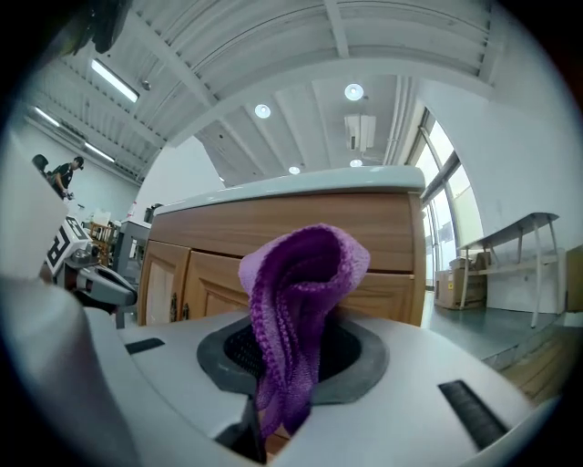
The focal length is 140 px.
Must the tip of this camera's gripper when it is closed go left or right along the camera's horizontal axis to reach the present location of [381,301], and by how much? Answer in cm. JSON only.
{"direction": "right", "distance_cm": 7.5}

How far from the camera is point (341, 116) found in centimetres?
329.4

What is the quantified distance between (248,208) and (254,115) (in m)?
5.061

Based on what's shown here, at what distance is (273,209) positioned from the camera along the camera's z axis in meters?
0.149

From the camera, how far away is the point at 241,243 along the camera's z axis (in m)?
0.152

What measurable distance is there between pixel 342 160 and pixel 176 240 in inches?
242.13

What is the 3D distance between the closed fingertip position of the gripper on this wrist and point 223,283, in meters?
0.086

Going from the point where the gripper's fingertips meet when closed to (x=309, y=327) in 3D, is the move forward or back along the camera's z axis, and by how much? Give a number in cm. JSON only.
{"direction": "back", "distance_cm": 2.9}

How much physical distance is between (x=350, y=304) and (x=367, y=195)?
0.315 feet

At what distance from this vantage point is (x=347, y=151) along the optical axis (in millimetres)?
4588

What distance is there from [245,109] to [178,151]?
233.8 centimetres

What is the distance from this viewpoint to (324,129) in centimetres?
387.9

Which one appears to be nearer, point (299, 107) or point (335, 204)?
point (335, 204)

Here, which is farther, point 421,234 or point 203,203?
point 203,203

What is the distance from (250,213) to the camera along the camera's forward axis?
0.159m

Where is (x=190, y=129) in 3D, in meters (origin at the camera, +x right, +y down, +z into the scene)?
(-1.846, -1.891, 1.744)

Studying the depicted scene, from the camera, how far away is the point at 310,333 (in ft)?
0.256

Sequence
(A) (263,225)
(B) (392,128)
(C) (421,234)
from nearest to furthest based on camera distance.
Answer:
1. (C) (421,234)
2. (A) (263,225)
3. (B) (392,128)

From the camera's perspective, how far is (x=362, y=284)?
10.0cm

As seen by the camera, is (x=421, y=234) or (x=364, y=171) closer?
(x=421, y=234)

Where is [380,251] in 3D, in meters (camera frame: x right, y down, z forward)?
(0.070, 0.013, 0.102)

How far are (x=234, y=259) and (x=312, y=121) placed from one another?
5076 mm

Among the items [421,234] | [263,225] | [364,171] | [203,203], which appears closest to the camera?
[421,234]

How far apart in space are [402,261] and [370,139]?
5.594 metres

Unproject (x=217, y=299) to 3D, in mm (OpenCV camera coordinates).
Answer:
(-97, 81, 151)

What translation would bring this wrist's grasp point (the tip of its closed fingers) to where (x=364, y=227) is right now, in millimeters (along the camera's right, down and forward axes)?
(67, -60, 5)

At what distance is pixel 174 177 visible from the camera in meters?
2.434
